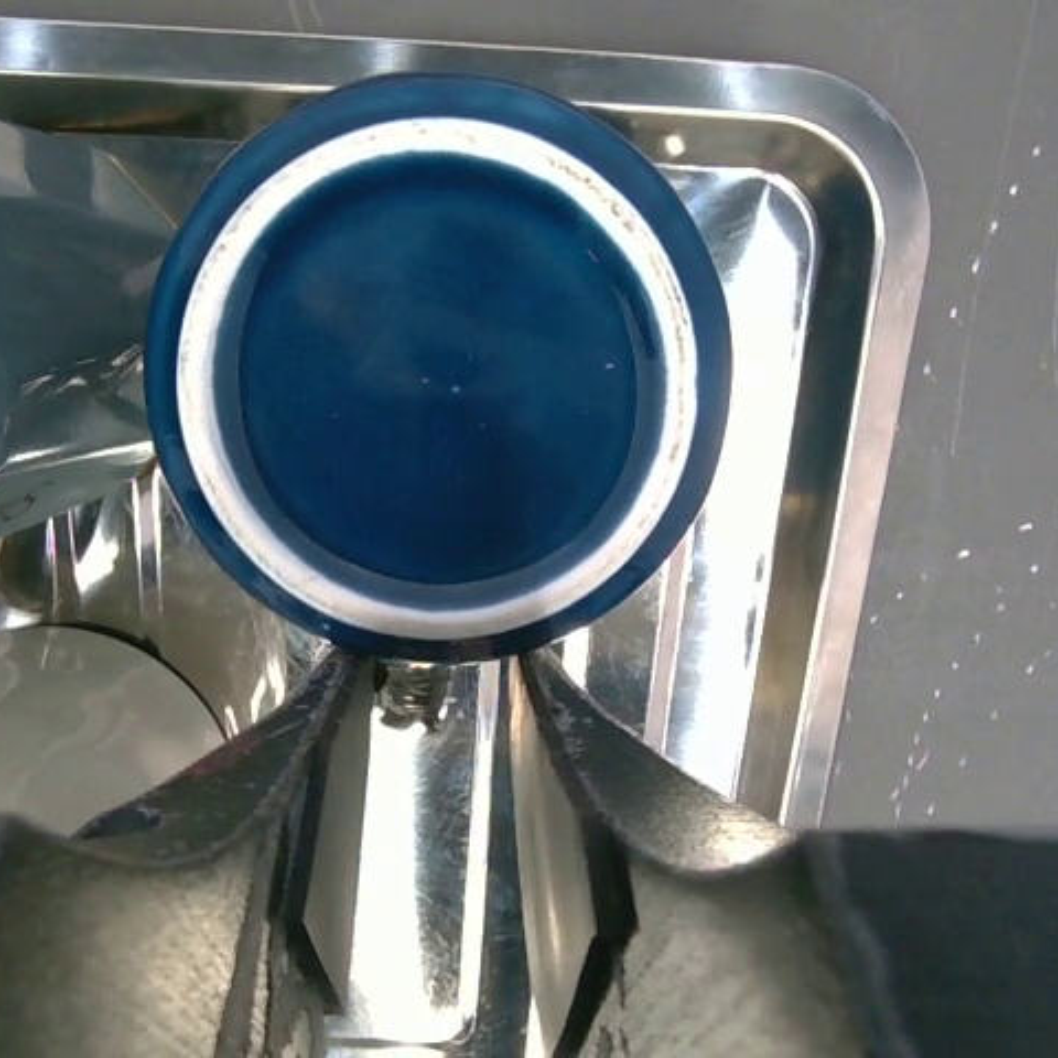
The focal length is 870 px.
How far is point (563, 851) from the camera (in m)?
0.080
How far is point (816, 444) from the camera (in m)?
0.200
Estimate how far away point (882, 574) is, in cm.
21.3
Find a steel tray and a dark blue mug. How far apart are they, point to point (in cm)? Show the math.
Steel tray: at (862, 265), depth ~ 18.5 cm
Dark blue mug: at (439, 353), depth ~ 10.9 cm
Offset in the image plane ~ 9.6 cm
Depth offset = 18.5 - 10.9 = 7.6 cm
Straight-line distance = sqrt(offset in the image plane**2 + depth offset**2) = sqrt(9.6**2 + 7.6**2) = 12.2 cm
